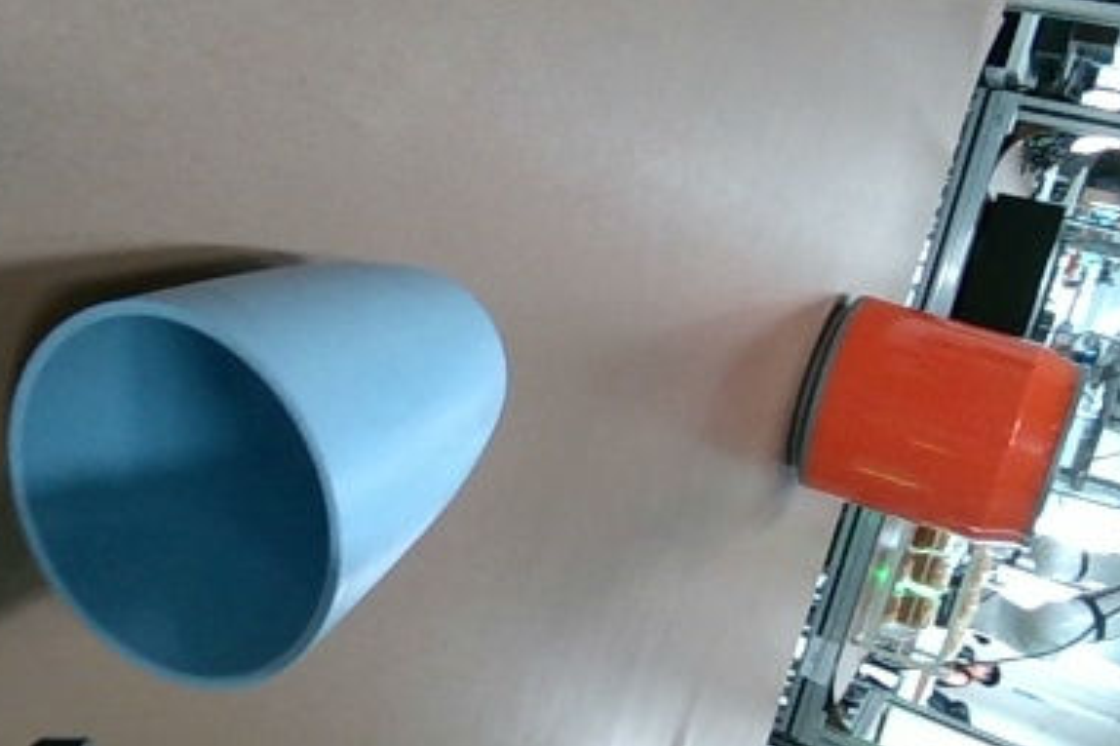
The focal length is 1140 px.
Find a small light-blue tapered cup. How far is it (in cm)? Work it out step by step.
Position in the image: (232, 446)
Edge pixels: (70, 602), (405, 267)
Apparent size = √((405 - 70)² + (602 - 267)²) = 474 px
Real size ≈ 10.8 cm
Depth = focal length · real size / apparent size = 1140 · 10.8 / 474 = 26.0 cm
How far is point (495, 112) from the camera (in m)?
0.363
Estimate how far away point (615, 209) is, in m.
0.475
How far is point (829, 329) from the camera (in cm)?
96.6
